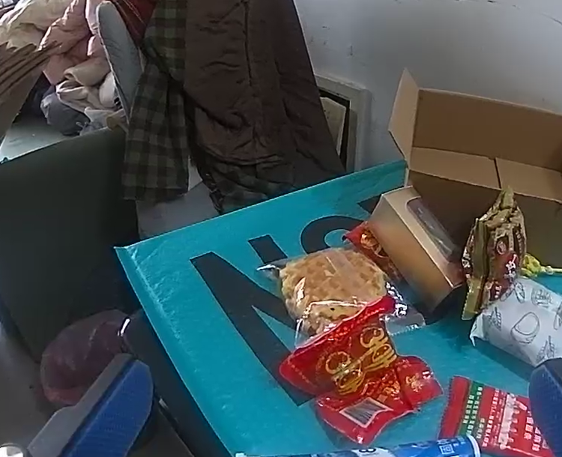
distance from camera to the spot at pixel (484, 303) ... 32.3 cm
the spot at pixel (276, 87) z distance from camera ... 100.0 cm
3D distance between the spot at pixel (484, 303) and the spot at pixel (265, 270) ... 19.1 cm
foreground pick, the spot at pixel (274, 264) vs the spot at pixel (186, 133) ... The spot at pixel (274, 264)
